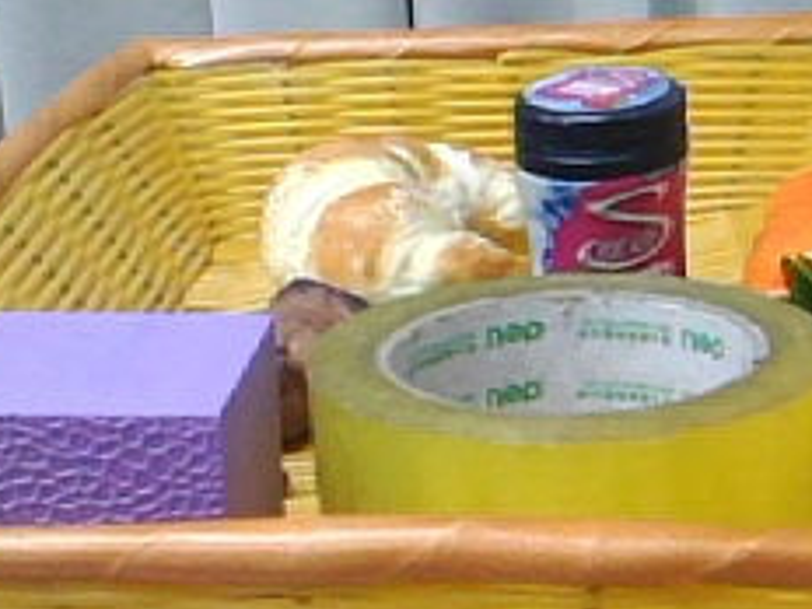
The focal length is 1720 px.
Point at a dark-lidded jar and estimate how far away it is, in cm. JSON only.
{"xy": [607, 176], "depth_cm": 45.8}
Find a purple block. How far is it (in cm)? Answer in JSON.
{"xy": [89, 414], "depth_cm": 31.1}
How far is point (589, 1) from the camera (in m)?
0.740
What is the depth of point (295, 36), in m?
0.609
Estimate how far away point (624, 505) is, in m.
0.313
